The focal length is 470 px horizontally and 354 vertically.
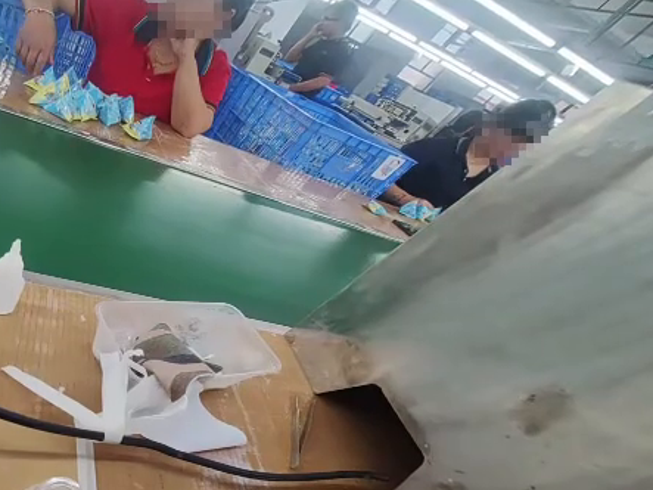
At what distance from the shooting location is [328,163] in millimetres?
1689

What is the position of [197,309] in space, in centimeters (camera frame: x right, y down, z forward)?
(-12.3, 8.3, 47.1)

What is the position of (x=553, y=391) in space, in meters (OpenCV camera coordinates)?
(0.151, 0.138, 0.388)

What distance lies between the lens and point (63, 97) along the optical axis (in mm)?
927

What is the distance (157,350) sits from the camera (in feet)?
1.179

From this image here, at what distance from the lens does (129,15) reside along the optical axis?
1197 mm

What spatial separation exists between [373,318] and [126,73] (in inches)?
42.70

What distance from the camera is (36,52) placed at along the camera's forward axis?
3.179ft

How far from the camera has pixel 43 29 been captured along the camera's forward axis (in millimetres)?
977

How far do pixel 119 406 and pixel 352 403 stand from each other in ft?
1.047

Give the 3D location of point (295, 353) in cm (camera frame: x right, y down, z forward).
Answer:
(-3.0, 17.3, 58.4)

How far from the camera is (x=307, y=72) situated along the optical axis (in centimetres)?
380.5

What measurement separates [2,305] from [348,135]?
1439mm

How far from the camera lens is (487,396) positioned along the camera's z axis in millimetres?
413

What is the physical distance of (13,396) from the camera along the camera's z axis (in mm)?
282
